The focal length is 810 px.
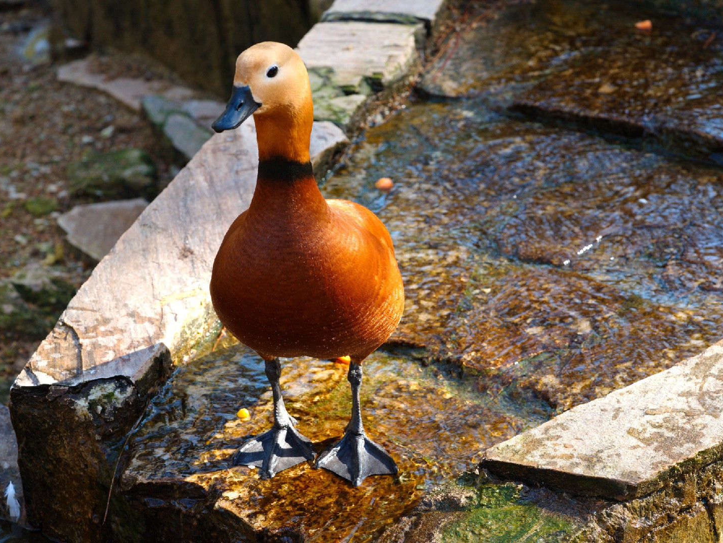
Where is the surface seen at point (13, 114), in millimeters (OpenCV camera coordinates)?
(-2893, -1303, 6699)

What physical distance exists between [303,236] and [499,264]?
138 centimetres

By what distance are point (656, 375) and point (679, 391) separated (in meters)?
0.10

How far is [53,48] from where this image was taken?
7.59 metres

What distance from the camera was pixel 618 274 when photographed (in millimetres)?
3074

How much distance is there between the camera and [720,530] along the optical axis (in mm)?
2204

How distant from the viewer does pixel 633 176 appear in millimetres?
3609

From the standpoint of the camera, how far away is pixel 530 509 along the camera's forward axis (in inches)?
80.4

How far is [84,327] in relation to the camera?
8.79 feet

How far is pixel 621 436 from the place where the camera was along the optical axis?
212cm

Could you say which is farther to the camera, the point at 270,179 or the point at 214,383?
the point at 214,383

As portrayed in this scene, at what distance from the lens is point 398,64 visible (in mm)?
4352

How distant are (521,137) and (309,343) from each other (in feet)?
7.45

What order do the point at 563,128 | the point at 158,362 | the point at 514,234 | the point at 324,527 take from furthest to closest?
the point at 563,128 > the point at 514,234 > the point at 158,362 > the point at 324,527

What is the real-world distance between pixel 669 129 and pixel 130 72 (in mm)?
5005

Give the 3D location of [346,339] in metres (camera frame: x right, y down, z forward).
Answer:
(-0.04, 0.18, 2.10)

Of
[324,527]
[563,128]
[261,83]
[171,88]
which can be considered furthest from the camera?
[171,88]

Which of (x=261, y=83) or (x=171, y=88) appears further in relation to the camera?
(x=171, y=88)

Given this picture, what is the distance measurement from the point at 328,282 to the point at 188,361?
3.35 feet

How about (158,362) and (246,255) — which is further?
(158,362)

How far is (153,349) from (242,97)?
3.64 ft

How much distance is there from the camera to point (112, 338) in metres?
2.64

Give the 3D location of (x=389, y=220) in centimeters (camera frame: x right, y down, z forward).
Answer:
(12, -22, 350)
